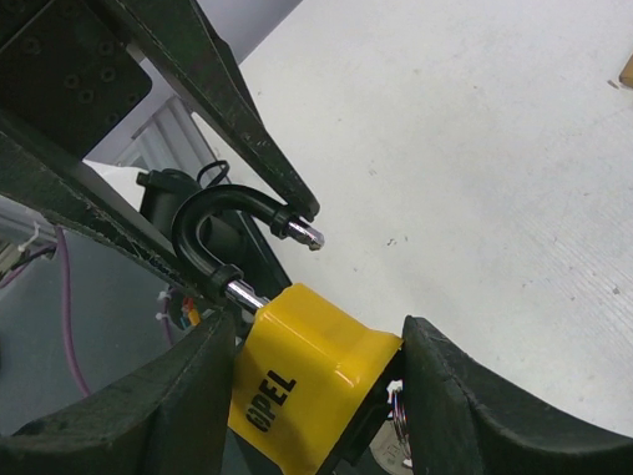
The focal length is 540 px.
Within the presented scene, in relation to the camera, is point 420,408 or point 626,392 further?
point 626,392

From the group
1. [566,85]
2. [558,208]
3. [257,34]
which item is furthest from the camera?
[257,34]

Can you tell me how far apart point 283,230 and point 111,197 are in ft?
0.159

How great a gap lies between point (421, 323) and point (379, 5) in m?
0.592

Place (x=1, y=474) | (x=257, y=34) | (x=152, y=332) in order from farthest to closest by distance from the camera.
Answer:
(x=257, y=34) → (x=152, y=332) → (x=1, y=474)

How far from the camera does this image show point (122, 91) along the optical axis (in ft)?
0.592

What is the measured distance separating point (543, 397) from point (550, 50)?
319 mm

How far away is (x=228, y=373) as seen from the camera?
0.128 m

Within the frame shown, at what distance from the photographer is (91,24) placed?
15.9 centimetres

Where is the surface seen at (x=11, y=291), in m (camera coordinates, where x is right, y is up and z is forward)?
(-0.466, -0.082, 0.830)

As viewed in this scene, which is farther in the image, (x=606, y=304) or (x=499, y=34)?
(x=499, y=34)

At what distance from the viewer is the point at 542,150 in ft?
1.570

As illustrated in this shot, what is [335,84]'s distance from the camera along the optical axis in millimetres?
636

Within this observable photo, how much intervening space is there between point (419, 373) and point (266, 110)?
605 mm

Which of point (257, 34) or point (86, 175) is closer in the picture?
point (86, 175)

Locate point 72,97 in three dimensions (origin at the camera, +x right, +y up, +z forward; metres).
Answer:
(-0.075, 0.043, 0.170)

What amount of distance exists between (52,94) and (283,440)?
121 millimetres

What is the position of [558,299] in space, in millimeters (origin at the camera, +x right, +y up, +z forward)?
(195, -50, 429)

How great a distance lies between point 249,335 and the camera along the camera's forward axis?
136mm

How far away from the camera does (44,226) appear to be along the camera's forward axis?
0.789 m

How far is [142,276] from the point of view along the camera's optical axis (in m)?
0.689

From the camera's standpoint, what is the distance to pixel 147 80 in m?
0.184

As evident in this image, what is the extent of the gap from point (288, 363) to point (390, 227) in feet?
1.349
